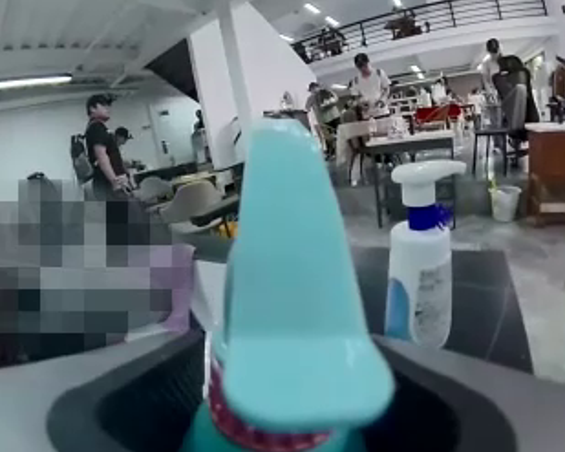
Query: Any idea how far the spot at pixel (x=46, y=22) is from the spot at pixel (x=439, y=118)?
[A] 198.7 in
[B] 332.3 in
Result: [A] 198.7 in
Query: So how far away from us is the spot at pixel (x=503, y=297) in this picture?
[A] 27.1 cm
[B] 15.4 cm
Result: [A] 27.1 cm
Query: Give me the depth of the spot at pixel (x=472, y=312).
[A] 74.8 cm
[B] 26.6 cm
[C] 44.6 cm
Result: [B] 26.6 cm
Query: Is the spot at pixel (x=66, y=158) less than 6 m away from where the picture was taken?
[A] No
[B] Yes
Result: [B] Yes
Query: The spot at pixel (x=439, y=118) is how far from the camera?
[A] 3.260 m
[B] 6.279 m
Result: [A] 3.260 m
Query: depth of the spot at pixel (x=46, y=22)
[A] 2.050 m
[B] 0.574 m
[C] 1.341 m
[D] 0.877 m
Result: [A] 2.050 m
